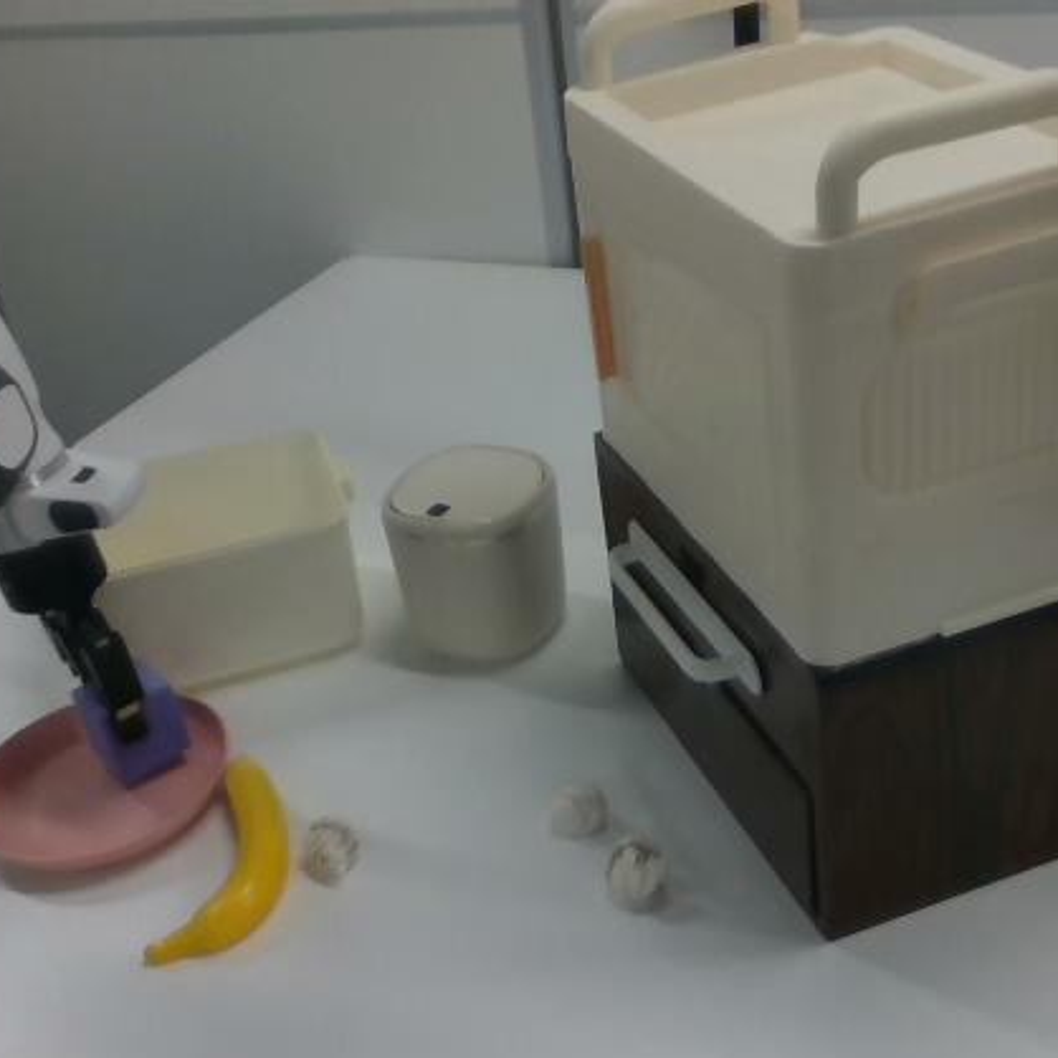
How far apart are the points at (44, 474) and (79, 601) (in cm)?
9.8
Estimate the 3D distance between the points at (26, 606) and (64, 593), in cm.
2.9
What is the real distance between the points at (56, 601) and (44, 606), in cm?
1.0
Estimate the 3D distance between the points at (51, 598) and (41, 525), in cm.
6.2
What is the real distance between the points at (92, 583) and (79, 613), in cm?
2.3
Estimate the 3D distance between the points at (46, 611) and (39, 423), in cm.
13.3
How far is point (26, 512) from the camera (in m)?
1.041
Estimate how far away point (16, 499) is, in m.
1.037
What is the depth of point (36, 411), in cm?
105.1
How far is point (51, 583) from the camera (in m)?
1.079
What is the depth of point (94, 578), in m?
1.102
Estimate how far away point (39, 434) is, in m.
1.049
